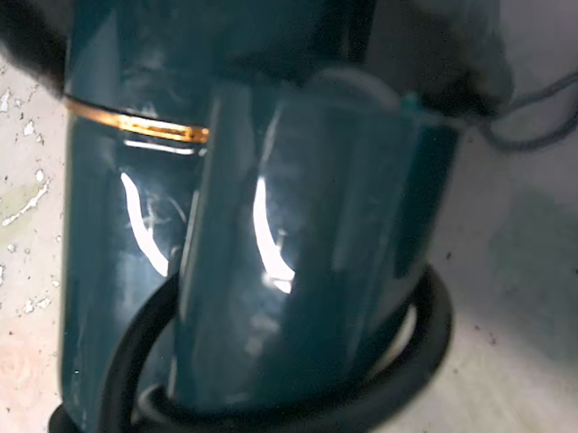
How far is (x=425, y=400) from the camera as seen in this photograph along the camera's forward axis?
0.17m

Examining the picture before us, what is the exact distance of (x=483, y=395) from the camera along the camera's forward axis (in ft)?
0.55

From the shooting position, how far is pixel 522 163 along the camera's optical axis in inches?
6.58

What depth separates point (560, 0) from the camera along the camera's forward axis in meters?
0.17

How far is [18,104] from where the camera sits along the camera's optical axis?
0.24 m

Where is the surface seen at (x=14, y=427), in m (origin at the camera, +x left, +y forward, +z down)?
(0.149, 0.234, 0.107)

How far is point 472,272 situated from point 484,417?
0.05 meters

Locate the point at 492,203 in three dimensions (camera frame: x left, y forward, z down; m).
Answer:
(-0.068, 0.169, -0.004)

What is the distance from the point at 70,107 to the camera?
7.7cm

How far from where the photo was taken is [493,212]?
0.555 feet

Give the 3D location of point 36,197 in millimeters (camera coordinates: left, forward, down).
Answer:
(136, 232, -10)

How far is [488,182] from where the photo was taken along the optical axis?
170 mm

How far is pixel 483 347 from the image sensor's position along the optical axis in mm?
169
